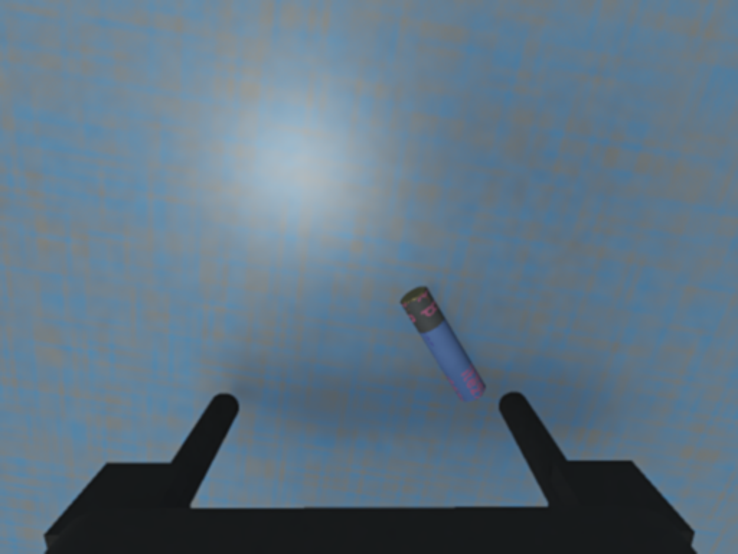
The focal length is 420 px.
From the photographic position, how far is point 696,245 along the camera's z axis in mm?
139

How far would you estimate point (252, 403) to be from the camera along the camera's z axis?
0.165 metres

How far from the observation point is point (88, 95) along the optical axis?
0.132 metres

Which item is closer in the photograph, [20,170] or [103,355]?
[20,170]

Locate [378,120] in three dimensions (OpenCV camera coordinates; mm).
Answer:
(3, -49, 131)

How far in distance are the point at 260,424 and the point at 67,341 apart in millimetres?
79

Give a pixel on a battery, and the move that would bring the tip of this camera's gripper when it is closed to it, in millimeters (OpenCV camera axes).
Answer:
(443, 344), offset (25, -23, -11)

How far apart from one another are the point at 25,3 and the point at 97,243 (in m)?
0.073

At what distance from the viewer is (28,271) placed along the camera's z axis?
15.1 centimetres

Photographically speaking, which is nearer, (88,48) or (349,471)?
(88,48)

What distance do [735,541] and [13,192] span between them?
30.9cm

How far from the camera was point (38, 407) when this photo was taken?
16.9 cm

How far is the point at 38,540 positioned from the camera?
192 millimetres

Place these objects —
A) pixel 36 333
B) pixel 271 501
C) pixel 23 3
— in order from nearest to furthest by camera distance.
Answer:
pixel 23 3, pixel 36 333, pixel 271 501

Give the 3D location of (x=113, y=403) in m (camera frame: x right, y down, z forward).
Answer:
(-0.102, 0.050, 0.167)

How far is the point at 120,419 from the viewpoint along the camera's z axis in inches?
6.67

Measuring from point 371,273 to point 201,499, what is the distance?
12.6 centimetres

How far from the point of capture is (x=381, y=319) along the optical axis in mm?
152
